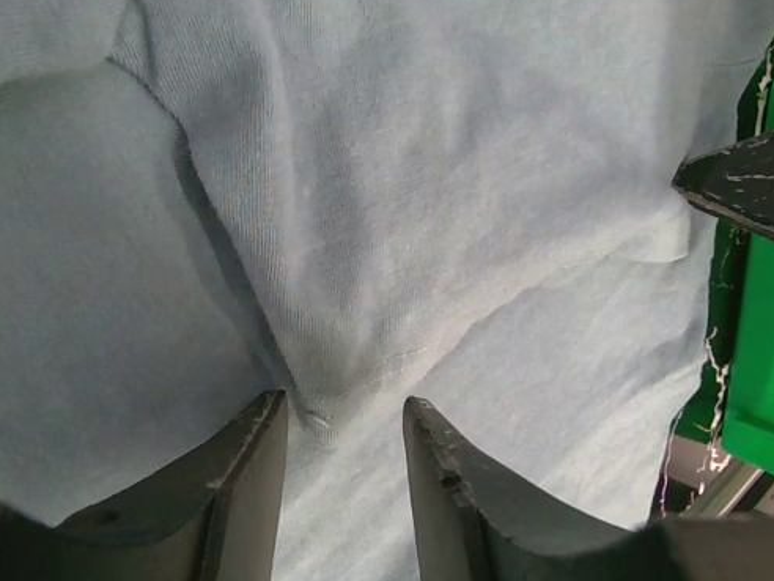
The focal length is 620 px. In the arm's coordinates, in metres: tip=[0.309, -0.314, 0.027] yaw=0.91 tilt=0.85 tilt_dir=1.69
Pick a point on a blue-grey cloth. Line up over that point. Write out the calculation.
Blue-grey cloth: at (159, 188)
Spot straight below the gripper: (328, 406)
Error right in the picture: about -0.037 m
Error up in the picture: about 0.055 m
Picture right, in the arm's axes = (cos(yaw), sin(yaw)) = (cos(0.91), sin(0.91)) = (0.614, 0.790)
Picture up, in the arm's axes = (-sin(yaw), cos(yaw)) = (-0.790, 0.614)
Move = error right * picture right + error up * picture up = -0.037 * (0.614, 0.790) + 0.055 * (-0.790, 0.614) = (-0.066, 0.005) m
Target = tip + move = (0.309, -0.314) + (-0.066, 0.005) = (0.243, -0.309) m
Distance to move = sqrt((-0.066)^2 + 0.005^2) = 0.066 m
Already lined up (within 0.02 m)? 0.066 >= 0.02, so no
